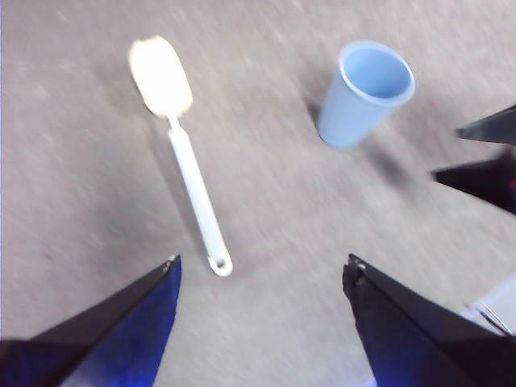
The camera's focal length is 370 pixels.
If the gripper is at the image centre, which way, left or right, must it move in the image to reach the cup? -> Right
After turning this image 90 degrees to the right, is the cup in the bottom or top half? -> Bottom
